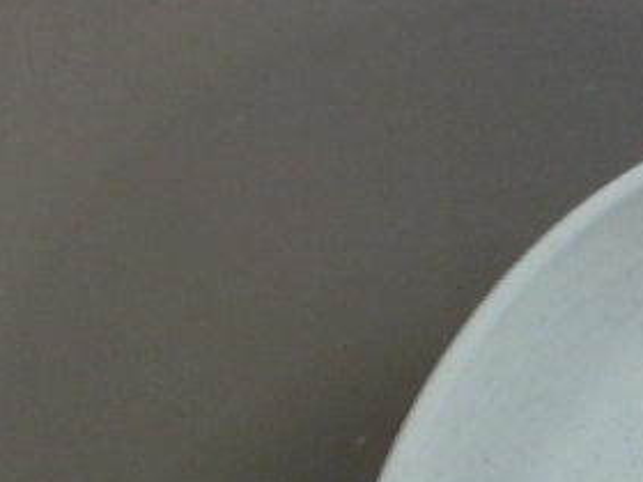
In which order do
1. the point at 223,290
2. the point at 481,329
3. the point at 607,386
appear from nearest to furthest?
the point at 481,329 < the point at 607,386 < the point at 223,290

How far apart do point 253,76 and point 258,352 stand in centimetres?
5.4

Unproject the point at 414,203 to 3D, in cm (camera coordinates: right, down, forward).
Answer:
(1.9, -0.8, 21.8)

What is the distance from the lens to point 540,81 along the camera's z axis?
224 mm

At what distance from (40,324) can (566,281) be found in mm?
97

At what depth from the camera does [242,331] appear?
0.210m

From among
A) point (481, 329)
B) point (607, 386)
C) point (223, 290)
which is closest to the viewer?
point (481, 329)

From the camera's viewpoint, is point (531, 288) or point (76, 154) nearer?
point (531, 288)

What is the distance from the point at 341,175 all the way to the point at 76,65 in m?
0.056

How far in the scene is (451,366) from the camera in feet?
0.541

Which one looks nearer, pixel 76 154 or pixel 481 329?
pixel 481 329

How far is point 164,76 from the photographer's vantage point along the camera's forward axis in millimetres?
206

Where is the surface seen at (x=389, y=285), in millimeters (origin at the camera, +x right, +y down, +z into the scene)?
(14, 9, 217)

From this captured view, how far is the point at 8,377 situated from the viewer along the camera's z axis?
0.200 m

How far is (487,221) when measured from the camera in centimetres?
22.2

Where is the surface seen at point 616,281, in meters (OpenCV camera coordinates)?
(0.049, 0.007, 0.182)

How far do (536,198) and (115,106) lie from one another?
8.8 cm

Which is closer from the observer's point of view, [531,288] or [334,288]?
[531,288]

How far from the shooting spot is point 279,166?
0.694ft

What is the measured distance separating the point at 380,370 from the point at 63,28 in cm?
9.2

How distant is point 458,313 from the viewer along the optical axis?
22.1 cm

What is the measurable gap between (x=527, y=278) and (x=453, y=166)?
55 mm

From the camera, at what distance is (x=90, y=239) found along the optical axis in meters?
0.203
